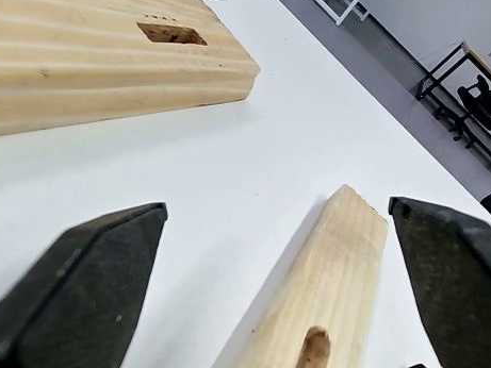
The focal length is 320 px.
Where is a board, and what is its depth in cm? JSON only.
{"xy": [304, 353], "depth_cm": 11.9}
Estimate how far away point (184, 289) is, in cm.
12.7
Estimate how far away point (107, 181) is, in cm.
13.3
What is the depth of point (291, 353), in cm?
11.2
